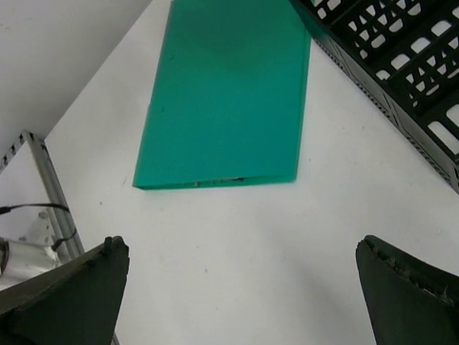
Measured at the fingertips, my distance to the green folder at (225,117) is 341 millimeters.
The side-to-side move that centers the gripper on the low black organizer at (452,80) is 190 millimeters to the right.
Looking through the camera, the low black organizer is about 334 millimeters away.
